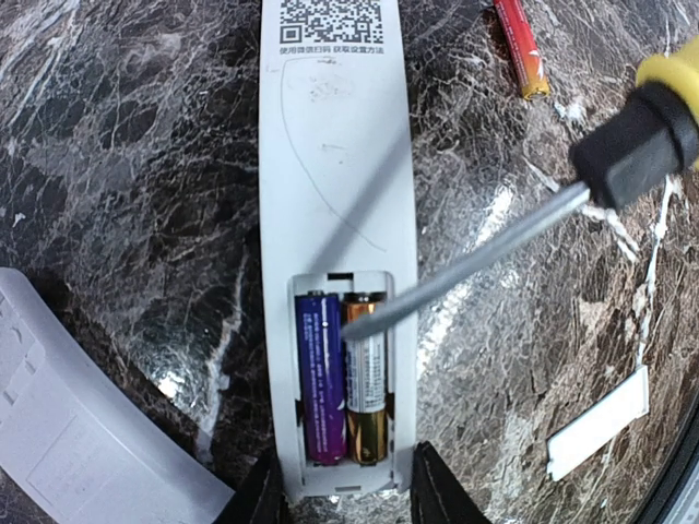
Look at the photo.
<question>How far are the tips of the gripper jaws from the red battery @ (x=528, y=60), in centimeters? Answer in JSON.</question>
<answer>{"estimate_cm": 13.9}</answer>
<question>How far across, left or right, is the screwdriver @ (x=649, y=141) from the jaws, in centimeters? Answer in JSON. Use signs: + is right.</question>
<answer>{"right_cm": 3.9}</answer>
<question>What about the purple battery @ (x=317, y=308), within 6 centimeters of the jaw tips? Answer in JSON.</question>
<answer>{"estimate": true}</answer>
